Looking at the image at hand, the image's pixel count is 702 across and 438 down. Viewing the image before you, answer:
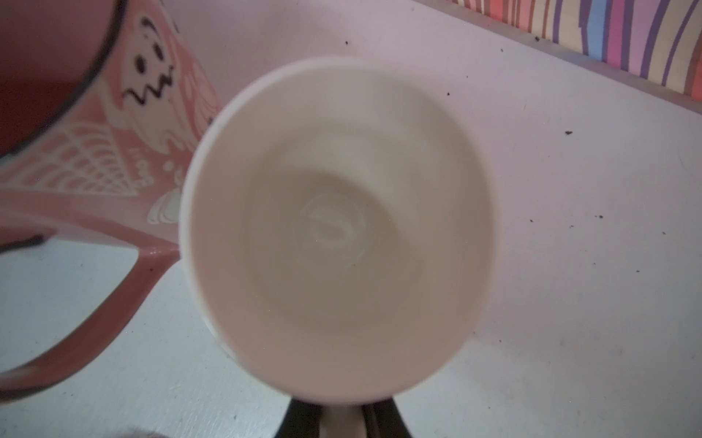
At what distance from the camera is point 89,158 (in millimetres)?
63

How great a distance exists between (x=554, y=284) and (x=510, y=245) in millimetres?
37

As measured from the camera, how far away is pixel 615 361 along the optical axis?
15.9 centimetres

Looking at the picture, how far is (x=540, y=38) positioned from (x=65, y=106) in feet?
1.051

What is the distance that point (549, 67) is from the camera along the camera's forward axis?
0.201 m

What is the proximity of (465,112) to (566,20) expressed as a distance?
4.98 inches

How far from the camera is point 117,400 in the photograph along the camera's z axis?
5.70 inches

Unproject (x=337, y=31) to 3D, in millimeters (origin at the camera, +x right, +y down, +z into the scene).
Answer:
(-1, -143, 200)

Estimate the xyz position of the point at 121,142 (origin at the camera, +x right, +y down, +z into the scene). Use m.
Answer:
(-0.058, -0.019, 0.066)

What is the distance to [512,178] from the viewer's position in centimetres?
18.2

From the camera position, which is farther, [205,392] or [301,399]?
[205,392]

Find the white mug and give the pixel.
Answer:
(334, 212)

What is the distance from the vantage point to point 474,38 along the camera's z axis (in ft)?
0.667

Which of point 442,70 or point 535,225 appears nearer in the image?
point 535,225

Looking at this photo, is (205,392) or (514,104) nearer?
(205,392)

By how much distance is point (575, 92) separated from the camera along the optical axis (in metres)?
0.198

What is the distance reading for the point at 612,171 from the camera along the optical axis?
186 mm

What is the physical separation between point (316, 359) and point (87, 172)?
8.1cm
